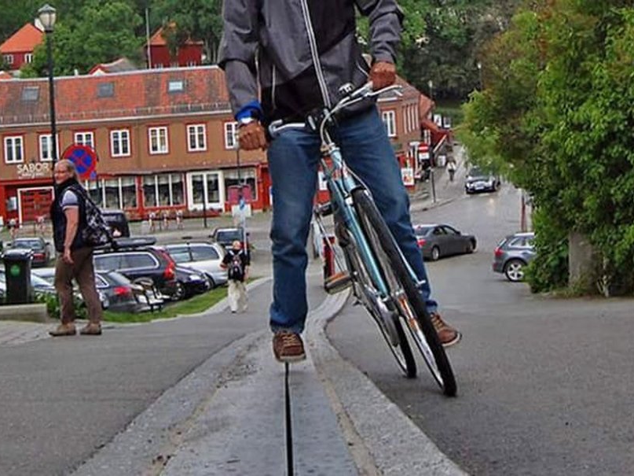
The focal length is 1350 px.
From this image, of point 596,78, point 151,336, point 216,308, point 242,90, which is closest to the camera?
point 242,90

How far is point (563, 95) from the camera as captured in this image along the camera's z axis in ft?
60.8

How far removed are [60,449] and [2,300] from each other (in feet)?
45.6

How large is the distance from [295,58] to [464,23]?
7286cm

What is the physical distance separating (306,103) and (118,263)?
32.3 metres

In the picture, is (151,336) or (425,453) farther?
(151,336)

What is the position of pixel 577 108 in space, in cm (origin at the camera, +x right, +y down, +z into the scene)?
(349, -174, 1803)

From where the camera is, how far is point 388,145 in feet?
19.7

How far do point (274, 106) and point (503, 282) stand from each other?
105ft

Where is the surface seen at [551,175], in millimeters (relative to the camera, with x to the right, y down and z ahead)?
(3446, -922, 19736)

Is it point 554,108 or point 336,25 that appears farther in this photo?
point 554,108

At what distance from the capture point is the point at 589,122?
17.4 m

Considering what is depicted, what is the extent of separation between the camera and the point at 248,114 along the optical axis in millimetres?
5731

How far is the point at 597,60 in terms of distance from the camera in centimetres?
1792

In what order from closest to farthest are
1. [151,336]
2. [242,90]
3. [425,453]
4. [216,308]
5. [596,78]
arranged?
[425,453] < [242,90] < [151,336] < [596,78] < [216,308]

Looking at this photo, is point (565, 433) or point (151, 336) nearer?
point (565, 433)

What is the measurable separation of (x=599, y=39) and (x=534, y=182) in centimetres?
334

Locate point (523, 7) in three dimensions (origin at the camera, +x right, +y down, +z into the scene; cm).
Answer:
(450, -501, 2928)

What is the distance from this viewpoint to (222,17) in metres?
6.08

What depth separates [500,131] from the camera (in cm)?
2854

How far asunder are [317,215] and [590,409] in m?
2.03

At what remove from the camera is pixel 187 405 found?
5.82 metres

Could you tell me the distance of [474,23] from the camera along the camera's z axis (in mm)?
65089
